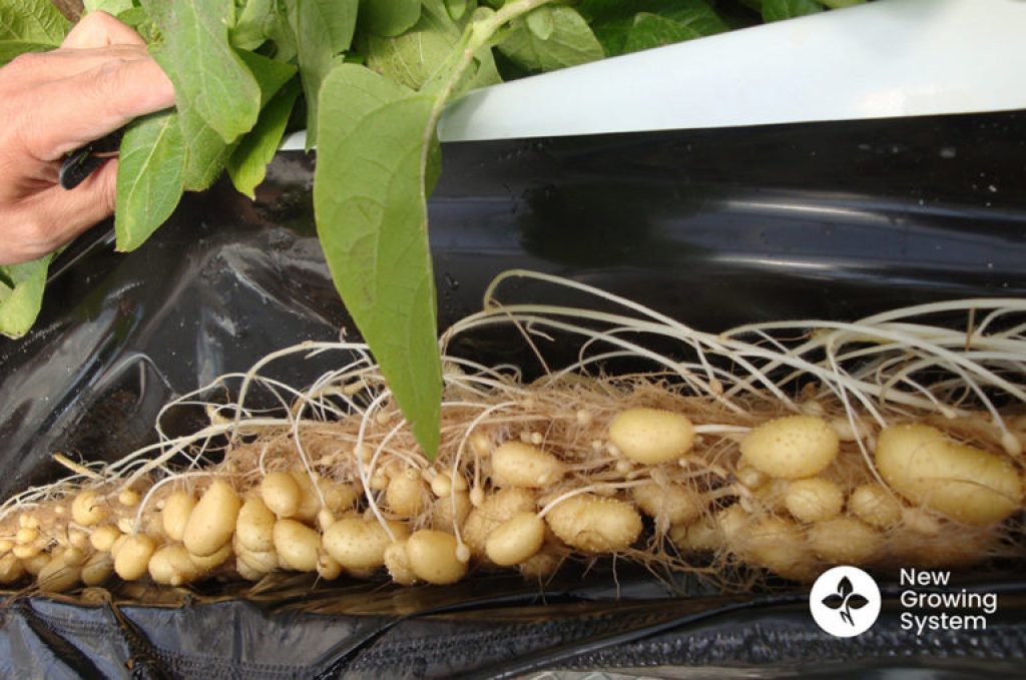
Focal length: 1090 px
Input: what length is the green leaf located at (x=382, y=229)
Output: 14.4 cm
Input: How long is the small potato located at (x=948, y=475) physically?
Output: 6.4 cm
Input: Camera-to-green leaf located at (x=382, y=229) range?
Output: 39.6 cm
